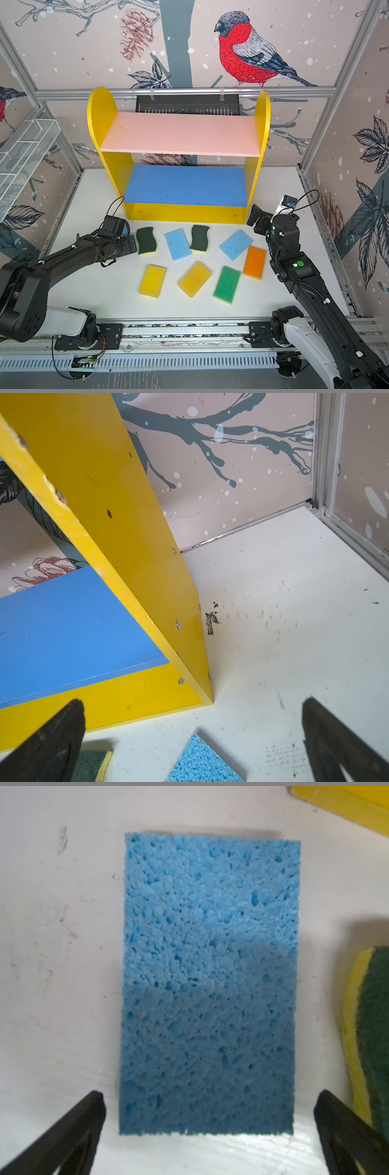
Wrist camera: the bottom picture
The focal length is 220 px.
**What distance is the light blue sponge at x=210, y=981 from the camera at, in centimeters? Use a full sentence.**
Seen from the camera, the light blue sponge at x=210, y=981 lies at a depth of 9.2 centimeters.

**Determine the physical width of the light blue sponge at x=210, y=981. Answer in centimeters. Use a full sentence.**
The light blue sponge at x=210, y=981 measures 7.3 centimeters across.

